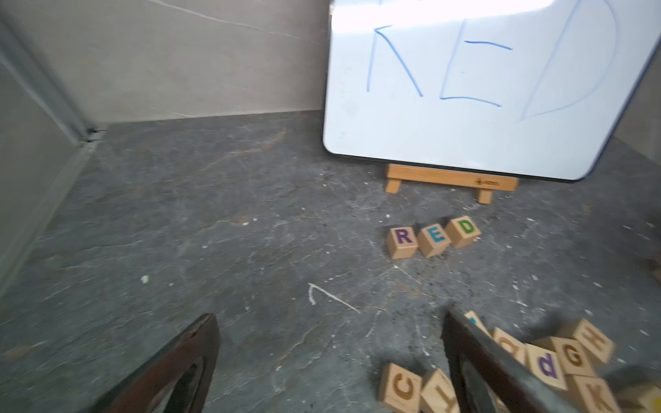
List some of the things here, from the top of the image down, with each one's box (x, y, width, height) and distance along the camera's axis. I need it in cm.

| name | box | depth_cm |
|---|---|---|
| whiteboard | [323, 0, 338, 180] | 32.1 |
| wooden stand | [385, 164, 133, 40] | 35.4 |
| wooden letter block | [445, 216, 36, 32] | 32.0 |
| wooden letter block | [417, 224, 33, 34] | 30.8 |
| wooden letter block | [386, 227, 32, 32] | 30.4 |
| wooden letter block | [557, 319, 58, 46] | 24.7 |
| wooden letter block | [491, 328, 35, 38] | 23.7 |
| wooden letter block | [533, 337, 63, 40] | 23.7 |
| wooden letter block | [525, 344, 42, 46] | 23.1 |
| wooden letter block | [378, 363, 44, 50] | 21.0 |
| wooden letter block | [420, 369, 40, 44] | 20.9 |
| wooden letter block | [566, 375, 55, 38] | 22.0 |

